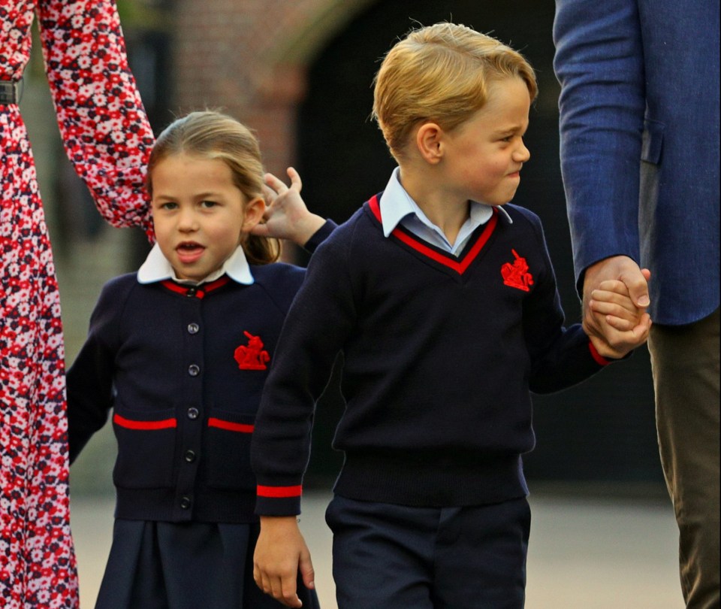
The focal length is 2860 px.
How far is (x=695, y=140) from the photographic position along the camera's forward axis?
17.5ft

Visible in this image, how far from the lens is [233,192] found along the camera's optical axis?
251 inches

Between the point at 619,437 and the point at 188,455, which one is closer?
the point at 188,455

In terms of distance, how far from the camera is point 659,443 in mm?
5730

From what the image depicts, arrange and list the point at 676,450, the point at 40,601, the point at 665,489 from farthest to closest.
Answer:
the point at 665,489, the point at 40,601, the point at 676,450

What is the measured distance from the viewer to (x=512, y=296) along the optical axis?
5.67 metres

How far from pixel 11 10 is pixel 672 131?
1659 millimetres

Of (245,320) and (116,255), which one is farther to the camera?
(116,255)

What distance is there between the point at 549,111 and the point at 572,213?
10272 mm

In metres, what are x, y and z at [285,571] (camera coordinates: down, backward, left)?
(0.52, -5.62, 0.15)

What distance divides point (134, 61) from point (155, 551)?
1016 cm

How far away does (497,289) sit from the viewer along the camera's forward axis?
563cm

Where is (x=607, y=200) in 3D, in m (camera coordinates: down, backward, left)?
(-0.20, -5.46, -0.47)

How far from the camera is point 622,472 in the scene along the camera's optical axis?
16.1 metres

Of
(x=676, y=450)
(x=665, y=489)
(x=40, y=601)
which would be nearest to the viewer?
(x=676, y=450)

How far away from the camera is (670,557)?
1342 cm

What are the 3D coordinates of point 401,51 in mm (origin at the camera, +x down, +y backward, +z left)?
(-502, -5680, -81)

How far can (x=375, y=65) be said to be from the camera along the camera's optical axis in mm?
16125

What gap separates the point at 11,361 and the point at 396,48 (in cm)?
122

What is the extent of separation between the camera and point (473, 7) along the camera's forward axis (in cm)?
1594

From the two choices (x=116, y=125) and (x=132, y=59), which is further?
(x=132, y=59)

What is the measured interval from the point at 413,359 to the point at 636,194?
0.54 meters

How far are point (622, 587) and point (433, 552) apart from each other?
6763 mm
